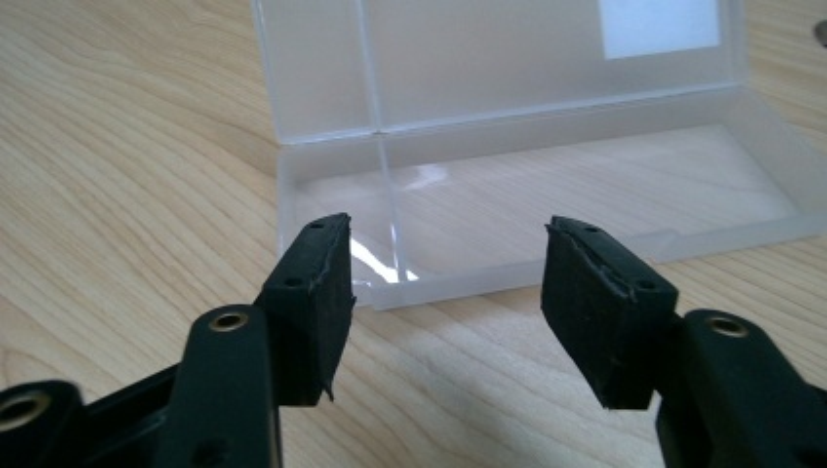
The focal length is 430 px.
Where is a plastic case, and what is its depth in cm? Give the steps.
Pixel: (445, 100)
Opposite edges: (279, 154), (816, 154)
Size in pixels = 816 − 279 = 537 px
Physical size ≈ 24.5 cm
Distance = focal length × physical size ÷ size in pixels = 430 × 24.5 ÷ 537 = 19.6 cm
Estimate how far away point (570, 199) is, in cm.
18.2
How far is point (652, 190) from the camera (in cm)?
18.5
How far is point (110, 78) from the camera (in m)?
0.236
